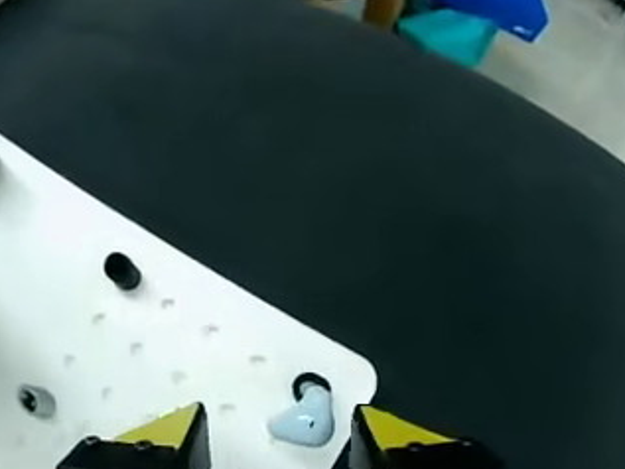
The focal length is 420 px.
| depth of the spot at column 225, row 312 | 0.144 meters |
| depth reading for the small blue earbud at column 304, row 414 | 0.101 meters |
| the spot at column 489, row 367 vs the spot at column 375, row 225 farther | the spot at column 375, row 225 |
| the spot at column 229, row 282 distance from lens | 0.149 meters |
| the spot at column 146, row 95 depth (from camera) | 0.199 meters |
